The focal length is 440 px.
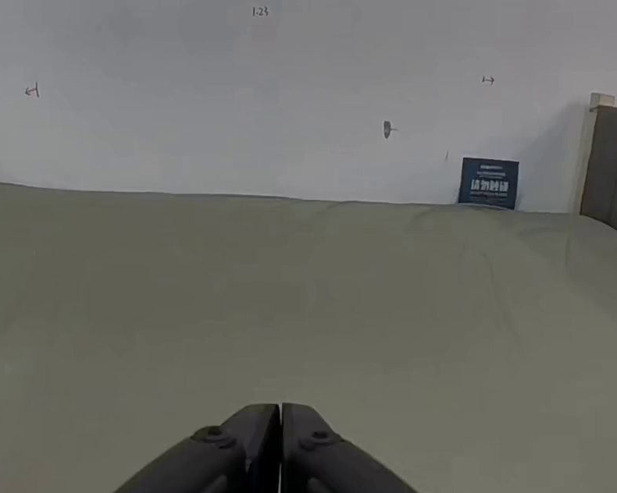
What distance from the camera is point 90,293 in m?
0.552

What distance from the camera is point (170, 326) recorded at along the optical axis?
19.79 inches

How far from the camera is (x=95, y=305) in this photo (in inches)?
20.64

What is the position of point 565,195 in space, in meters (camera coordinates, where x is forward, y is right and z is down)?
(1.190, 0.774, -0.140)

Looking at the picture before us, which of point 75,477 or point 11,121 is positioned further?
point 11,121

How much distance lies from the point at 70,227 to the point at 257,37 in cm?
62.8

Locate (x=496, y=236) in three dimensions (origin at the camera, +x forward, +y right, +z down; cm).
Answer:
(87.7, 39.2, -1.6)

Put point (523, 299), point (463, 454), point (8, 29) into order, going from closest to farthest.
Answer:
point (463, 454), point (523, 299), point (8, 29)

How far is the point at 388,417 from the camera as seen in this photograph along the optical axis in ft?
1.284

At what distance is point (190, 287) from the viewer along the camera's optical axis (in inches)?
23.56

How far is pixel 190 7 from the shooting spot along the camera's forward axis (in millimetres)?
960

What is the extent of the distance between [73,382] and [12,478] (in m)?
0.129

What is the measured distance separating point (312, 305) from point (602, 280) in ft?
1.686

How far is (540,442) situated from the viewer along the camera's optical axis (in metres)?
0.356

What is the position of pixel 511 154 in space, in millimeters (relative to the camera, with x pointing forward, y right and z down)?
(1140, 569, -246)

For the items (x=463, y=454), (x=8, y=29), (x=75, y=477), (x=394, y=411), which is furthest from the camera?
(x=8, y=29)

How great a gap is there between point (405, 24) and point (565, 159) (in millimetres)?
608

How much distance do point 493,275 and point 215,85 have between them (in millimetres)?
779

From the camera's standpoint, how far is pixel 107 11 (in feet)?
3.100

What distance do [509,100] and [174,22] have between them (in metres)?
0.901

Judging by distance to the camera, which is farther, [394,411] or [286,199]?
[286,199]

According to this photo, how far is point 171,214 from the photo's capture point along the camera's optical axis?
2.939 ft

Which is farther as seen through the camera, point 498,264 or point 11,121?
point 11,121
